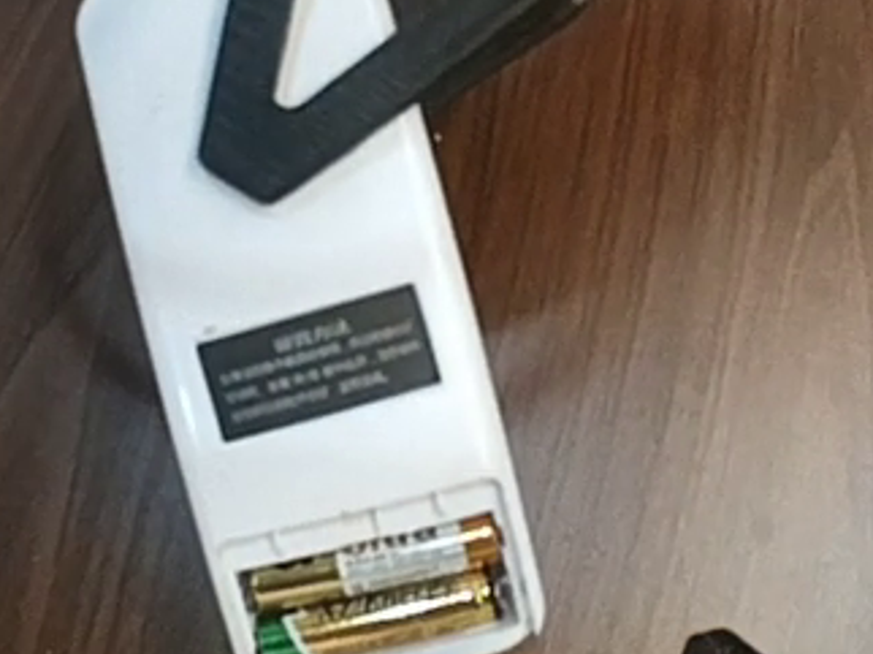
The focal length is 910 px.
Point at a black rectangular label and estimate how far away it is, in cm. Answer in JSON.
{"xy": [353, 354], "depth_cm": 14.5}
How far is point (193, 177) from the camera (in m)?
0.148
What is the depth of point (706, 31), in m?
0.242
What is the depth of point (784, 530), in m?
0.183
